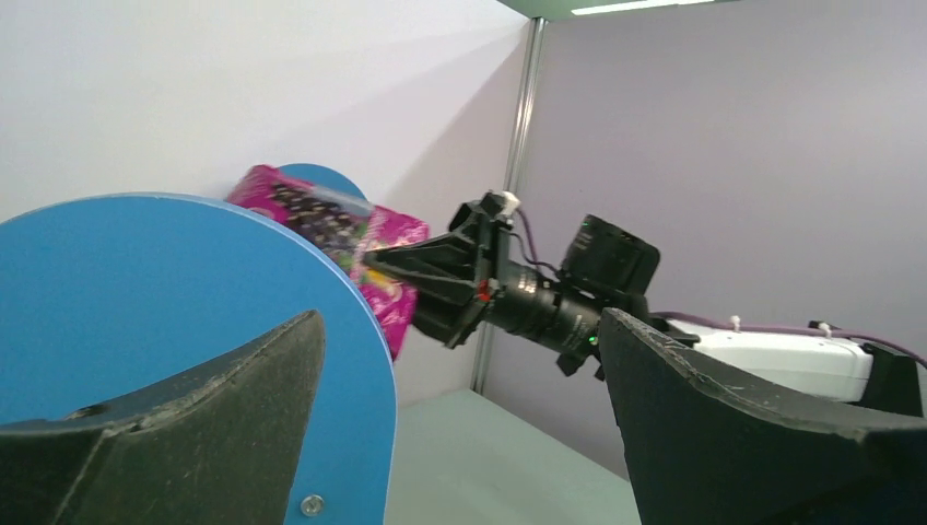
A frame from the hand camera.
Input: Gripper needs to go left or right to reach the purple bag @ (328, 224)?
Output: Left
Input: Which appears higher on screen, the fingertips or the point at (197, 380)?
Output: The fingertips
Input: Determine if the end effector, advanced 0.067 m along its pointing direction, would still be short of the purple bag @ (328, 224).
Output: Yes
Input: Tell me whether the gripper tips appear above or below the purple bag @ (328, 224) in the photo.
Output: Below
